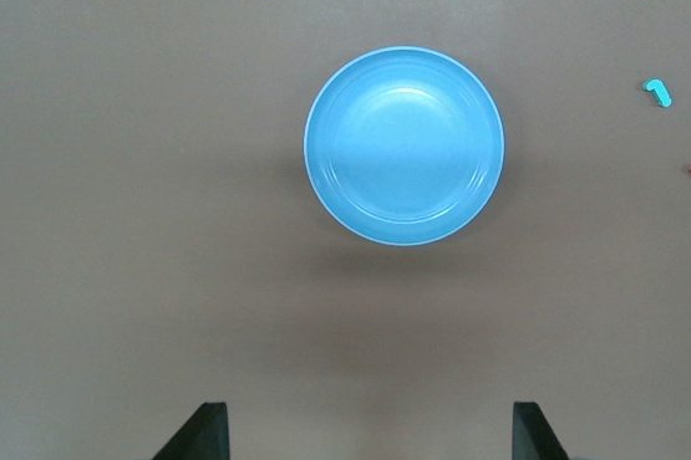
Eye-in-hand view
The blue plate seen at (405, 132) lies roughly 36.5 centimetres from the fingertips.
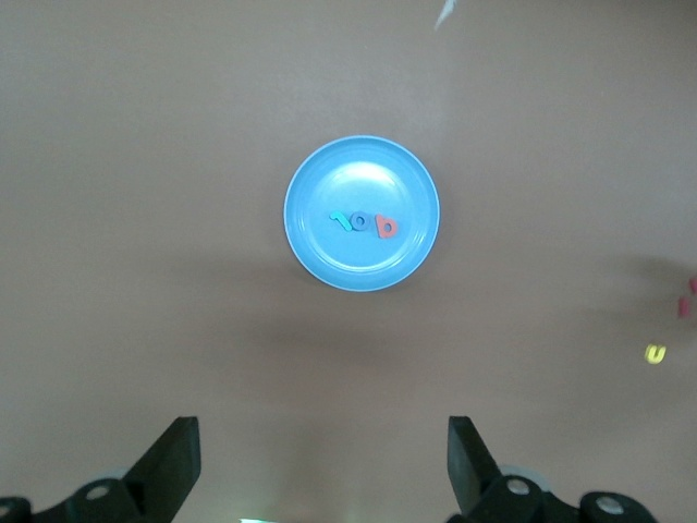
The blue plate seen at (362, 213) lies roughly 41.2 centimetres from the fingertips.
